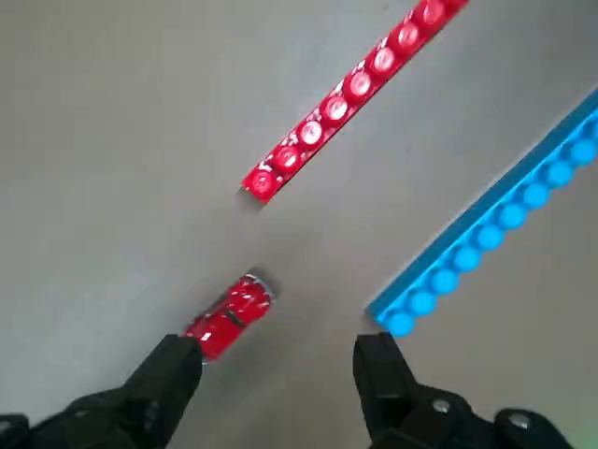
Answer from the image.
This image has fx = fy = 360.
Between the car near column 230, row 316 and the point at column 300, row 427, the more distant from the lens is the point at column 300, row 427.
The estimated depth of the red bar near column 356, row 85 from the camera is 13 in.
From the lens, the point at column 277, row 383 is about 17 in away.
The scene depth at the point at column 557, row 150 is 15 in.
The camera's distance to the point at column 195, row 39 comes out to 14 in.
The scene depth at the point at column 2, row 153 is 14 in.
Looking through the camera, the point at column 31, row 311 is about 15 in away.
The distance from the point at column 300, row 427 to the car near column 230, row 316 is 7 in.
